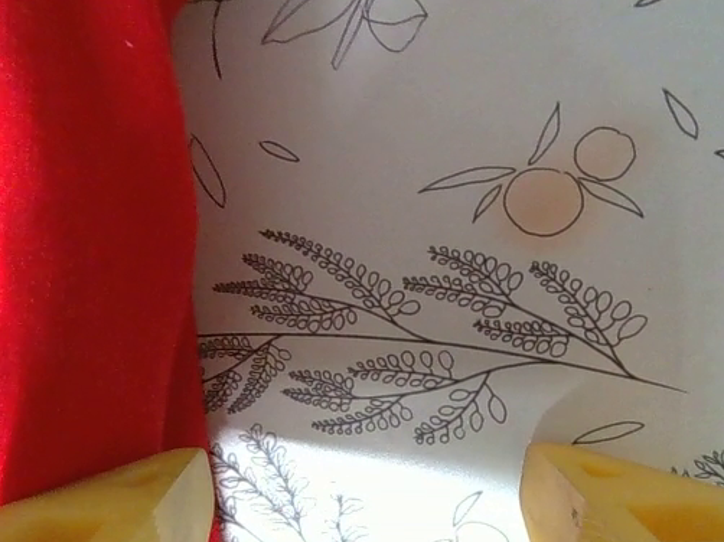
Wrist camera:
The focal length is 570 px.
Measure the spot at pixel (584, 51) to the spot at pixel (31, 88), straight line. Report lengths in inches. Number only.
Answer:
3.2
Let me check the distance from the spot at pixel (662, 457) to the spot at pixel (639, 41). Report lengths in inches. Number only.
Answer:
2.5
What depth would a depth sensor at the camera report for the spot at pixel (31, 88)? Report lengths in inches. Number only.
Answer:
3.2
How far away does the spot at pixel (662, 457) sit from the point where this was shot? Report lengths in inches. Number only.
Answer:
3.5
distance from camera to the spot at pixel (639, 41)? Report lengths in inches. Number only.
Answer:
3.1
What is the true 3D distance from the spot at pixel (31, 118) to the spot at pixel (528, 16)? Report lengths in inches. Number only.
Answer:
2.9
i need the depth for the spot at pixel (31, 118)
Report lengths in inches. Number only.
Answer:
3.2
